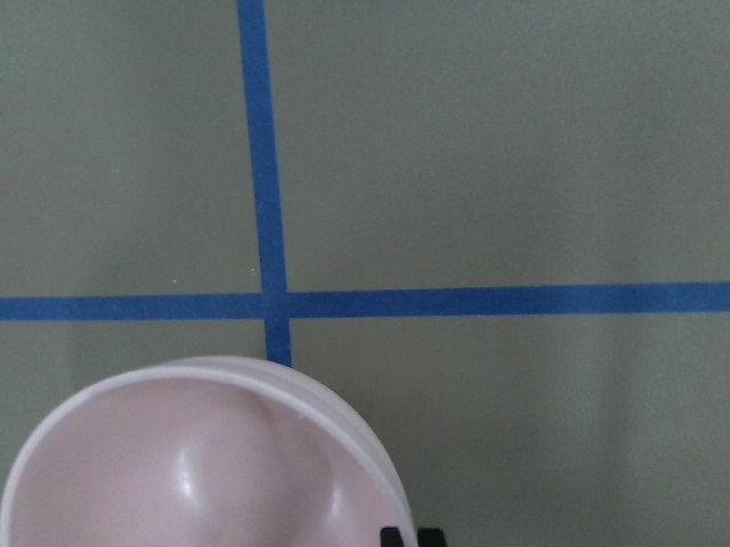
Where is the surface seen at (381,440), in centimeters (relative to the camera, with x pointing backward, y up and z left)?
(-19.7, -6.3, -0.6)

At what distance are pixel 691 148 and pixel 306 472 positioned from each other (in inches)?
6.76

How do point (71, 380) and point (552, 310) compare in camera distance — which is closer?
point (552, 310)

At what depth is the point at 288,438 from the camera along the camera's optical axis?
19.2 cm

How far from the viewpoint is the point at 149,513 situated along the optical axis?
188 mm

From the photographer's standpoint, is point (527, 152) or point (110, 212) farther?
point (110, 212)

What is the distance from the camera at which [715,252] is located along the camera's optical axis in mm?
171

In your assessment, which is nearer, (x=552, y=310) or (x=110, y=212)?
(x=552, y=310)

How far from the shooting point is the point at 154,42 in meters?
0.192

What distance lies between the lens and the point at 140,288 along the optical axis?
0.671 ft

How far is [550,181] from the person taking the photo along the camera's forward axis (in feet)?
0.578

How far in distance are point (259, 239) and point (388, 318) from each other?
56 mm

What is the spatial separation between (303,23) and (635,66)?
0.363 ft

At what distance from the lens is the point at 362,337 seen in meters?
0.194

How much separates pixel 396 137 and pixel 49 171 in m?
0.136

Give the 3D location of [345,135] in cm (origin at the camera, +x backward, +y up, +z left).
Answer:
(-18.5, 4.8, 0.7)

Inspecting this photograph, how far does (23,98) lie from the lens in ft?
0.668

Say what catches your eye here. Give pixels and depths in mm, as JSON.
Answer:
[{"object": "bowl", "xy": [195, 467], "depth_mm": 195}]
